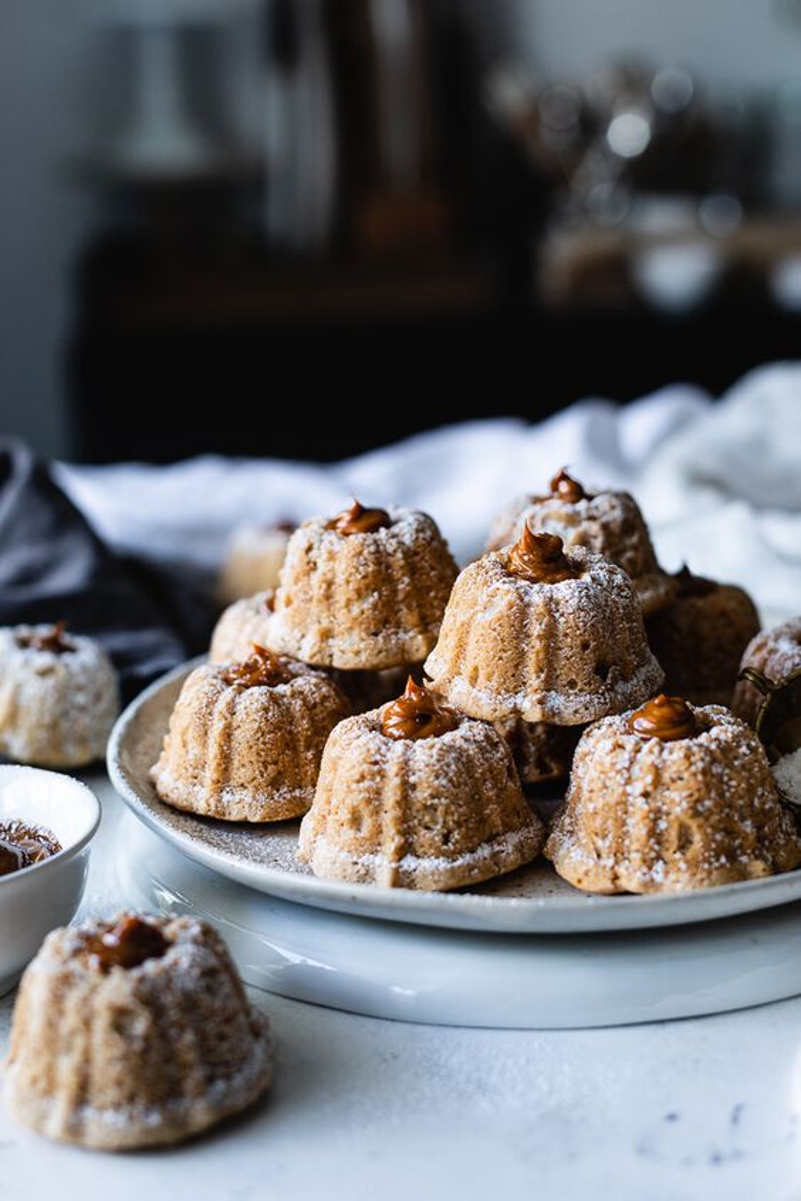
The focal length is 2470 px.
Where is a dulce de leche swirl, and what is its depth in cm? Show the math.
Position in the image: (125, 944)
Edge pixels: (87, 953), (164, 936)
Apparent size = √((164 - 87)² + (953 - 936)²) = 79 px
True size ≈ 1.9 cm
Distance from the camera = focal length × true size / apparent size = 2470 × 1.9 / 79 = 59.4 cm
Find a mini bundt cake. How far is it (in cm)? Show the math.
Position in the image: (418, 799)
Edge pixels: (315, 797), (526, 805)
Apparent size = √((526 - 315)² + (805 - 797)²) = 211 px
True size ≈ 5.8 cm
Distance from the camera = focal length × true size / apparent size = 2470 × 5.8 / 211 = 67.9 cm
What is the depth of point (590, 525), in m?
0.78
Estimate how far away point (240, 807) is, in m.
0.73
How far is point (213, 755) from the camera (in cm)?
73.5
